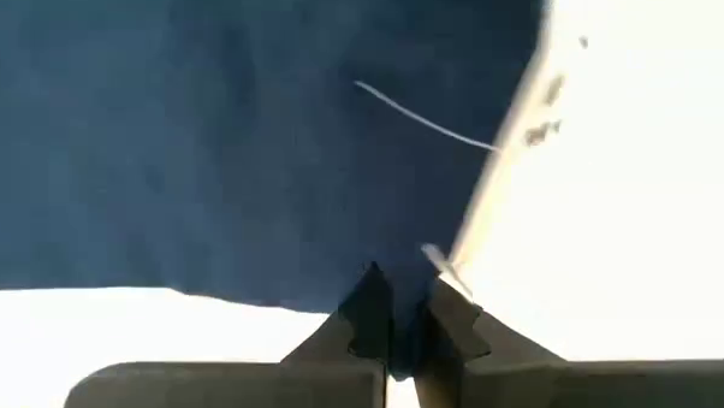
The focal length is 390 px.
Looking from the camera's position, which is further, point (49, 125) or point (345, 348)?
point (49, 125)

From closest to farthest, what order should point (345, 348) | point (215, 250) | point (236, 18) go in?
point (345, 348)
point (236, 18)
point (215, 250)

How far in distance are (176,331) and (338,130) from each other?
125 millimetres

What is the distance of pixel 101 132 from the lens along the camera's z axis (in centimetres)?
14.2

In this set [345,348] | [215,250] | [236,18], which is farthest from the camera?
[215,250]

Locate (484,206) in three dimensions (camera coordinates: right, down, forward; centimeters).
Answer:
(5.0, 0.1, 16.0)

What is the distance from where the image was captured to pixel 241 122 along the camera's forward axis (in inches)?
5.49

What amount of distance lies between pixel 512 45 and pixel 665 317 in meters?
0.150

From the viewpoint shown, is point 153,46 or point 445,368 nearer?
point 445,368

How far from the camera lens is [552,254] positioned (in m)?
0.170

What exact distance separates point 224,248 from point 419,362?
0.105m

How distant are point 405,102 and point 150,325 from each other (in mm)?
155

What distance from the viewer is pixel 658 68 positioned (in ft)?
0.456

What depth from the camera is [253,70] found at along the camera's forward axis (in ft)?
0.437

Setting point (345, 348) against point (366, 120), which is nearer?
point (345, 348)

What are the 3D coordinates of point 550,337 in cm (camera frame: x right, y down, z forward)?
(9.2, 6.5, 18.8)

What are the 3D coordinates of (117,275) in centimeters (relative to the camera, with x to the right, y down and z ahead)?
(-10.7, 3.1, 16.8)

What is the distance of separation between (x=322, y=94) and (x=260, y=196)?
4.6 centimetres

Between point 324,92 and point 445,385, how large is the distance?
0.341 ft

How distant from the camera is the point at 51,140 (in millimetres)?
143

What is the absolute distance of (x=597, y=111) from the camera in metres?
0.145

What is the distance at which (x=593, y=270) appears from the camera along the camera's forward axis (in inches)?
6.80

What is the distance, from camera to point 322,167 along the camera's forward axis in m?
0.148
